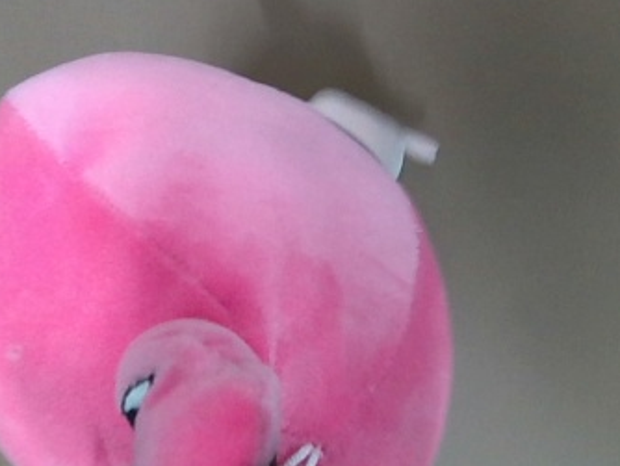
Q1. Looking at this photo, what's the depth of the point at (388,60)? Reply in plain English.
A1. Seen from the camera, the point at (388,60) lies at a depth of 56.1 cm.

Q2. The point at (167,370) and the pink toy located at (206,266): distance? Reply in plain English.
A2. A string stretched from the point at (167,370) to the pink toy located at (206,266) would measure 3.9 cm.

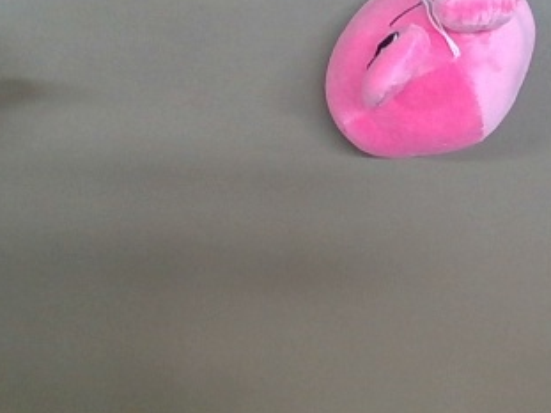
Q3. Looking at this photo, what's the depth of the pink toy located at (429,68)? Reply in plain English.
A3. Seen from the camera, the pink toy located at (429,68) lies at a depth of 49.6 cm.

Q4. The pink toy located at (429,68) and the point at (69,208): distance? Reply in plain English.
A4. A string stretched from the pink toy located at (429,68) to the point at (69,208) would measure 40.7 cm.

